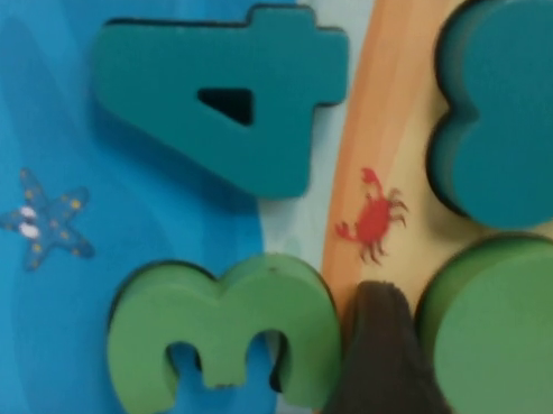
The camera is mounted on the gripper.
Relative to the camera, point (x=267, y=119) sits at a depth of 9.9 centimetres.
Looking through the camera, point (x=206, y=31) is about 9.5 centimetres away.
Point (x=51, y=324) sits 11.2 centimetres from the camera.
